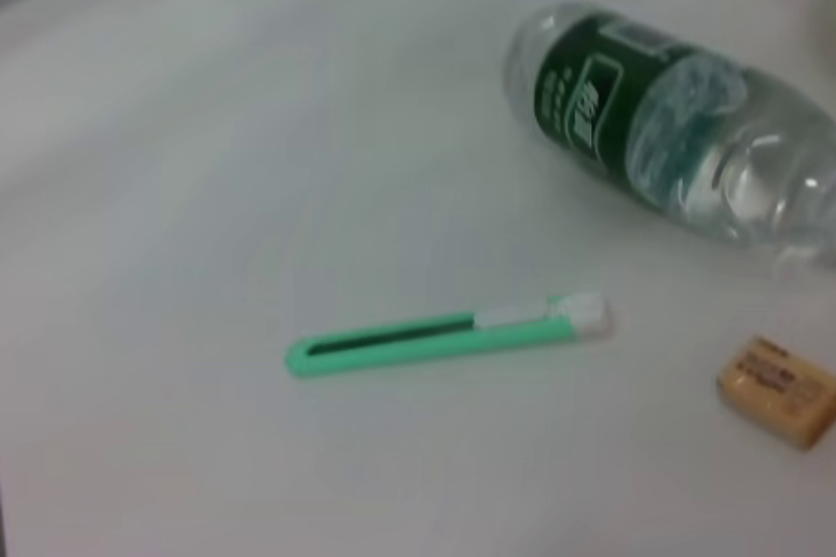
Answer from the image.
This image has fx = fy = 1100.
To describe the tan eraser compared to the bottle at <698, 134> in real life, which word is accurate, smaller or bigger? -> smaller
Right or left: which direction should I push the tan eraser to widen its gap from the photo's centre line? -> right
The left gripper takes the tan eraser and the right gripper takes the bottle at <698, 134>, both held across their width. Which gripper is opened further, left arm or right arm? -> right arm
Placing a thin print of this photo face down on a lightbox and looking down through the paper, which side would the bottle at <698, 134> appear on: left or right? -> left
